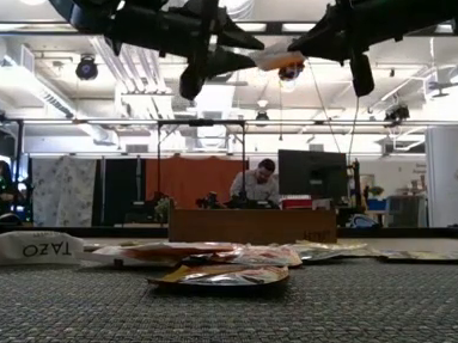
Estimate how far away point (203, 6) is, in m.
0.499
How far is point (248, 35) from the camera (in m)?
0.558
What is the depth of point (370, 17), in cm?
49.5
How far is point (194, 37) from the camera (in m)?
0.537
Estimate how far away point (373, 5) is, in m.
0.495
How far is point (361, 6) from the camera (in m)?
0.504
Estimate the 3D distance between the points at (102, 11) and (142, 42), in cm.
6.7
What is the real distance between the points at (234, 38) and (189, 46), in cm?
6.4
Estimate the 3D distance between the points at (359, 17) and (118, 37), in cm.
32.0
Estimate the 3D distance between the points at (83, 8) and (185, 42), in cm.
14.0
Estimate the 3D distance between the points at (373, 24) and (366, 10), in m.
0.021
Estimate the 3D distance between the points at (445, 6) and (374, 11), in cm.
7.8
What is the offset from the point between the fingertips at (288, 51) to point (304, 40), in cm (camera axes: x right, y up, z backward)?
1.7, 0.9, 2.4
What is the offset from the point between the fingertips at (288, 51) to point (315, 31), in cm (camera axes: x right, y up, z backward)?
3.1, 2.0, 2.5
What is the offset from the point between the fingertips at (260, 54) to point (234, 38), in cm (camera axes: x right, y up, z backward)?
-4.0, 0.9, 3.9
